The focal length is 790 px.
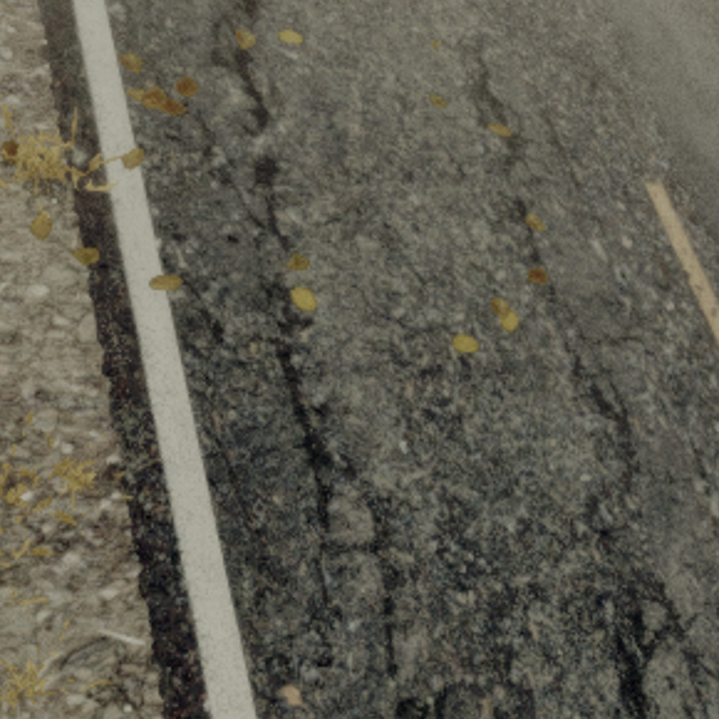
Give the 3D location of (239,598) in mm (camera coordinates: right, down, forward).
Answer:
(-499, 1037, 3380)

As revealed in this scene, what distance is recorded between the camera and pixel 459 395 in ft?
13.9

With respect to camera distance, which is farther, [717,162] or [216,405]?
[717,162]

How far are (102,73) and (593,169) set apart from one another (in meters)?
3.17

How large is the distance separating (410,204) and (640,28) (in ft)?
11.2

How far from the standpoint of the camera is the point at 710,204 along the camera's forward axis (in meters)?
5.88

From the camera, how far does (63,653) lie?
3.19 m

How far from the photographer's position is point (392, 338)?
4283 millimetres

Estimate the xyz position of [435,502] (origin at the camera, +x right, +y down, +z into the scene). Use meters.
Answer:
(0.39, 0.72, 3.86)

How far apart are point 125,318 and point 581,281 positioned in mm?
2729

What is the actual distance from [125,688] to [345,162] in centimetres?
308

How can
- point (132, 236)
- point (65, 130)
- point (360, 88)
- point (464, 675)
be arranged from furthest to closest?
point (360, 88) → point (65, 130) → point (132, 236) → point (464, 675)

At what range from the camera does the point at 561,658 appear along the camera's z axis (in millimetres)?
3639

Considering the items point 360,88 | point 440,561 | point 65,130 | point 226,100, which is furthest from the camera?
point 360,88

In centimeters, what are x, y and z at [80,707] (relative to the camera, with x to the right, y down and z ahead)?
(-107, 137, 311)

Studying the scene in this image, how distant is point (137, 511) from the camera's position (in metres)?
3.53

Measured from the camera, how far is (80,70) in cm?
459

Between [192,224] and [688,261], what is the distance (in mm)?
3359

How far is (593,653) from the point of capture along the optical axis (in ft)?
12.1

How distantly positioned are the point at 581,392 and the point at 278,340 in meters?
1.76

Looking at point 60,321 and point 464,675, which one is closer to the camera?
point 464,675

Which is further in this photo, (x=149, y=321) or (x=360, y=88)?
(x=360, y=88)

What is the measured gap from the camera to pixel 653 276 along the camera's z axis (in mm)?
5224
